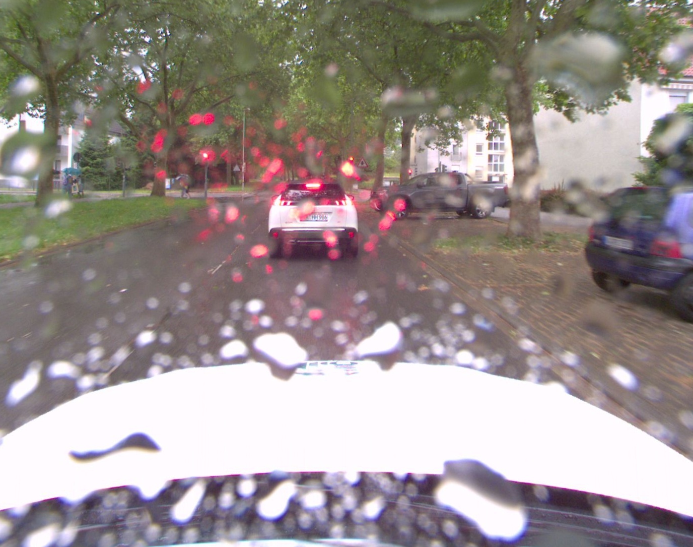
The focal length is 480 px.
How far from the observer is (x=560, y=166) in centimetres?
3221

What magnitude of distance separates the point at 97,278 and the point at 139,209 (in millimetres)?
13238

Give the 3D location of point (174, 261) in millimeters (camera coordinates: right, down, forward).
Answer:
(-3292, -233, 9030)

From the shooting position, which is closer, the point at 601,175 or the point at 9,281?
the point at 9,281

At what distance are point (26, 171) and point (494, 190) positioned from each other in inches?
2064

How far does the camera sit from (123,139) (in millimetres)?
54447

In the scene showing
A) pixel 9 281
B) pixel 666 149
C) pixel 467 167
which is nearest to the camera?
pixel 9 281

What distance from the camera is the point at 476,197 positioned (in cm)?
1894

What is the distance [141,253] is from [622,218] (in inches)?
333

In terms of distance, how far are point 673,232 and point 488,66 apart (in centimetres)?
1066

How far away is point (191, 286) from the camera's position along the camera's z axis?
6892mm

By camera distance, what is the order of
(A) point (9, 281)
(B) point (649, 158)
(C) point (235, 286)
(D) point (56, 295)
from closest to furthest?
(D) point (56, 295), (A) point (9, 281), (C) point (235, 286), (B) point (649, 158)

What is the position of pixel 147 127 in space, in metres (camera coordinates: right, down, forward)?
(-25.87, -18.39, 58.13)

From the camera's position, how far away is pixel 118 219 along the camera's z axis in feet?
50.0

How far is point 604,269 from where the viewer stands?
20.9 feet

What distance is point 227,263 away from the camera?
8827mm

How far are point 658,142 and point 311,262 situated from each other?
15019 millimetres

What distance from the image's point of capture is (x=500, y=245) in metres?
10.5

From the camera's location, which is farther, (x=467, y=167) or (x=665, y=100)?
(x=467, y=167)

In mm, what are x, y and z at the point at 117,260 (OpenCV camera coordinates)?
(-4400, -253, 9042)

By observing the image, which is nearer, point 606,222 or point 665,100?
point 606,222

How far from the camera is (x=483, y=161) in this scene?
57.4m

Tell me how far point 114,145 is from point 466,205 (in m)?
44.9
